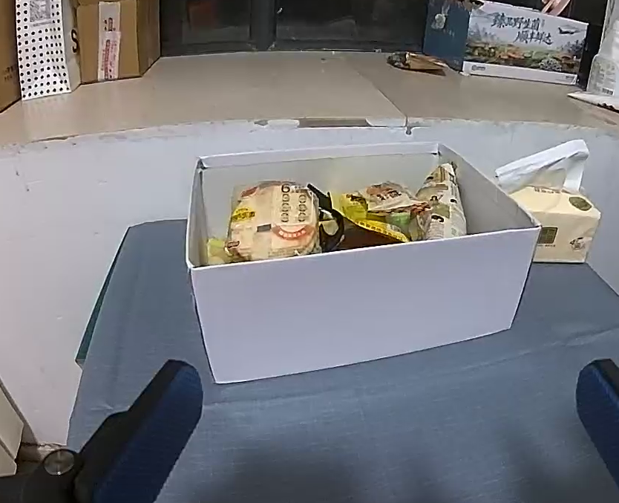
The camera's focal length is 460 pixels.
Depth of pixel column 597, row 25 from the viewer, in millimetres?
813
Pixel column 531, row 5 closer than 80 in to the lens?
Yes
